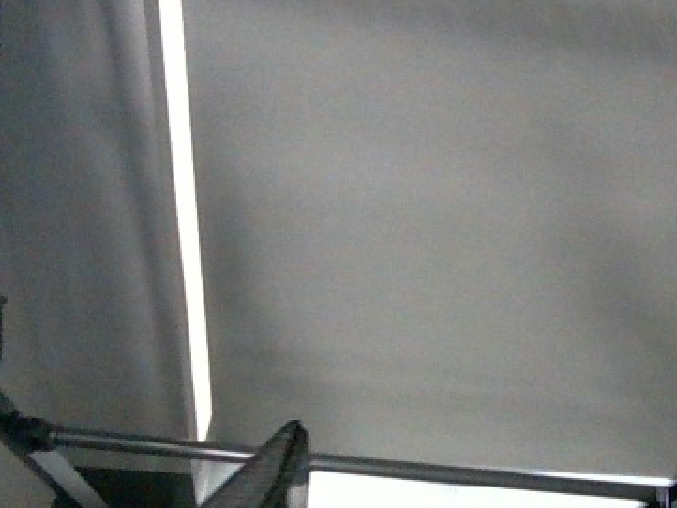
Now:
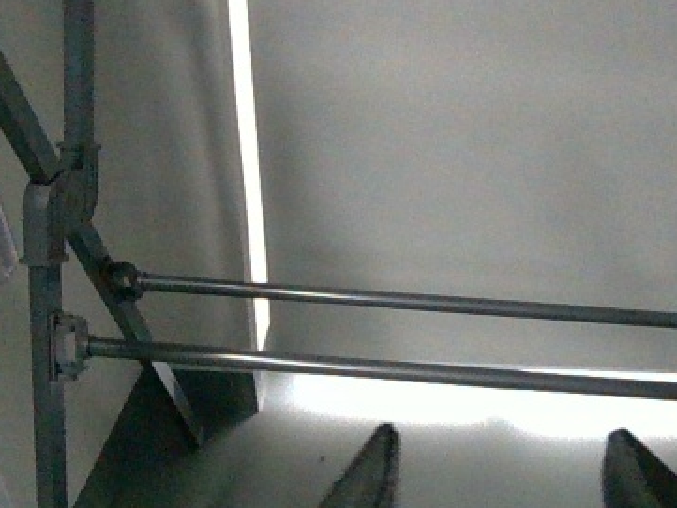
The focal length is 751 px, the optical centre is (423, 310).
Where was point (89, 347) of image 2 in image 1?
out of view
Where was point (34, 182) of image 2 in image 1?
out of view
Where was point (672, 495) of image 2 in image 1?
on the gripper
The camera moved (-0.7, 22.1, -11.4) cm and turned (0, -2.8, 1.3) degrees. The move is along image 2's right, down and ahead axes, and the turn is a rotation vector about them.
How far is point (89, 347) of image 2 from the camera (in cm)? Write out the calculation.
Same point in image 1: out of view, so can't triangulate
Depth by eye ≈ 97.0 cm
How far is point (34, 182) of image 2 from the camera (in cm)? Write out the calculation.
Same point in image 1: out of view, so can't triangulate
Depth by eye ≈ 89.1 cm
